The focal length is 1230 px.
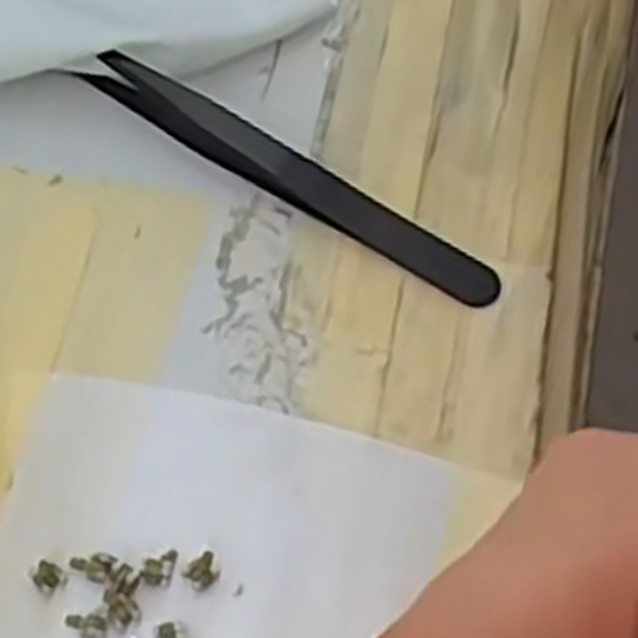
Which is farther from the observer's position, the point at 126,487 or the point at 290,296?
the point at 290,296

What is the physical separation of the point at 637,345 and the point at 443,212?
3.185ft

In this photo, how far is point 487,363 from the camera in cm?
26.2

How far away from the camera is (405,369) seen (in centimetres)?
26.0

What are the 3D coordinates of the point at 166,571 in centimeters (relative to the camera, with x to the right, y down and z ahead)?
(-2.9, 4.8, 23.4)

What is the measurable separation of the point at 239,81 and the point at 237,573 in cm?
12.1

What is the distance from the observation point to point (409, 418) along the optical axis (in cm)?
25.4

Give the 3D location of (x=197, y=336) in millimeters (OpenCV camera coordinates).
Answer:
(-26, 4, 264)

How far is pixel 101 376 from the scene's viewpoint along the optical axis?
25.7cm

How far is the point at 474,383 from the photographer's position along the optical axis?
10.20 inches

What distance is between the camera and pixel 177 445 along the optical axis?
24.9 centimetres

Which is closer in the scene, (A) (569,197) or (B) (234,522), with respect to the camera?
(B) (234,522)

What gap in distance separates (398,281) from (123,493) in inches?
2.97

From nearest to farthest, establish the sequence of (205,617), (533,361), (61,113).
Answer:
(205,617)
(533,361)
(61,113)

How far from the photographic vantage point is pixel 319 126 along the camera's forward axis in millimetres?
291

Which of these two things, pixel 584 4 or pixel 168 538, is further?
pixel 584 4

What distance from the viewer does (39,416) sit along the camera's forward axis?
25.2 cm

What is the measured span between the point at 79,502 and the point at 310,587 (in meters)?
0.049

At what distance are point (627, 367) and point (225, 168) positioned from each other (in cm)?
98.9

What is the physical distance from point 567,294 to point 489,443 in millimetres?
45

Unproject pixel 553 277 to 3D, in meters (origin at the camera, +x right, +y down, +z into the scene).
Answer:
(0.051, -0.009, 0.274)

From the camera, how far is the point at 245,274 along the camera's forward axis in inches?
10.72

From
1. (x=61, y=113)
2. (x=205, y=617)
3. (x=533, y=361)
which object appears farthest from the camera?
(x=61, y=113)
